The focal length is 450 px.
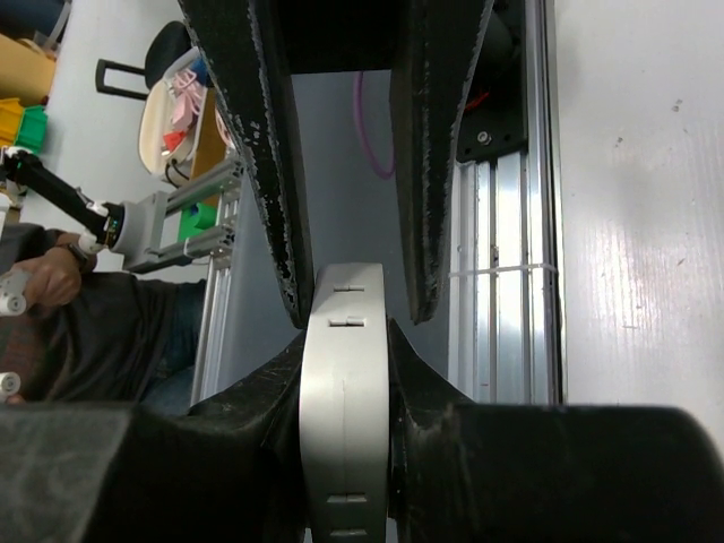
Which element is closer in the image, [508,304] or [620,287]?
[620,287]

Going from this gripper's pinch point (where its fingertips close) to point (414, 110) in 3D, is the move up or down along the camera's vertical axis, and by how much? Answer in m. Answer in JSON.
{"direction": "up", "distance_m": 0.048}

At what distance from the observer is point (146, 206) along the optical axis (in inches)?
35.78

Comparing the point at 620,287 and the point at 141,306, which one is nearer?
the point at 620,287

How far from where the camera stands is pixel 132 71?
5.292ft

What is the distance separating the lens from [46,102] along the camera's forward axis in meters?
1.86

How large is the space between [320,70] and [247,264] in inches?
22.77

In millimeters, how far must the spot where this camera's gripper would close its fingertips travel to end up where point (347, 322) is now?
53

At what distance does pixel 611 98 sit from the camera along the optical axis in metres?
0.35

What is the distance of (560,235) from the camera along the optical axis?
353mm

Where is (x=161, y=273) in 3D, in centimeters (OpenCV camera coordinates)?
(-52.7, 1.0, 111.5)

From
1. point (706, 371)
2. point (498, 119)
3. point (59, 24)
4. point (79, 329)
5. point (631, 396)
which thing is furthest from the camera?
point (59, 24)

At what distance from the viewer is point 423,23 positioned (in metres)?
0.08

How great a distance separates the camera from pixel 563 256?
1.143 ft

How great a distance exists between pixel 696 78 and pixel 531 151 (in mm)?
121

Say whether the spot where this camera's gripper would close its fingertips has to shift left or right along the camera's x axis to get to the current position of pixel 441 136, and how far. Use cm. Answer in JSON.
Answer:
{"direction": "right", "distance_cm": 1.9}

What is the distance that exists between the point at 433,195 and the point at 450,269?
1.098 ft

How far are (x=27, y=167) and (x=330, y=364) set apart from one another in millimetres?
979

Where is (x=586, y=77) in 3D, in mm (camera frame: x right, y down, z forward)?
(179, -159, 366)

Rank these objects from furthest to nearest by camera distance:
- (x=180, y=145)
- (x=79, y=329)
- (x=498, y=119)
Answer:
1. (x=180, y=145)
2. (x=79, y=329)
3. (x=498, y=119)

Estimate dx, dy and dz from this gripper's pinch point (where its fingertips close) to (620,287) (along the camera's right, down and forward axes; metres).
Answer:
(0.183, -0.005, 0.166)

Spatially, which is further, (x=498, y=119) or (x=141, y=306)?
(x=141, y=306)

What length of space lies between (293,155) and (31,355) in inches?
37.81

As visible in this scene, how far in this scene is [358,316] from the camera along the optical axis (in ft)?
0.33

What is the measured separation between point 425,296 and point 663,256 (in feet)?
0.91

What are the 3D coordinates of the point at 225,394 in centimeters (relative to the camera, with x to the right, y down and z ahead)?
(-2.6, 2.2, 7.8)

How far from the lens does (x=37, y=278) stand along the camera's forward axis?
2.718ft
